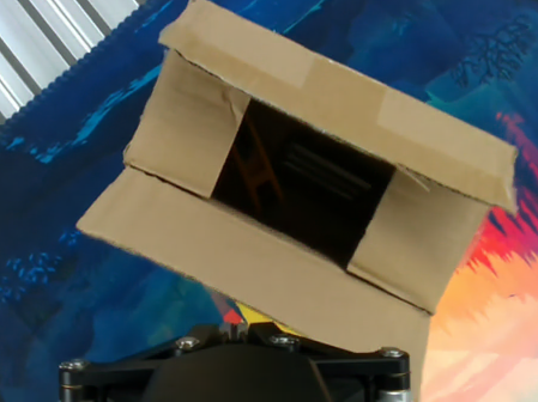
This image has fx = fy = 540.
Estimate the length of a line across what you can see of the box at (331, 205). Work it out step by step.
True span ≈ 20.4 cm
Edge pixels: (143, 114), (455, 265)
Span in the image = √((455 − 143)² + (265 − 114)²) = 347 px
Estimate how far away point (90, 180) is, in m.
0.47
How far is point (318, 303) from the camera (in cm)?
29.4
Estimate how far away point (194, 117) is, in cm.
32.5
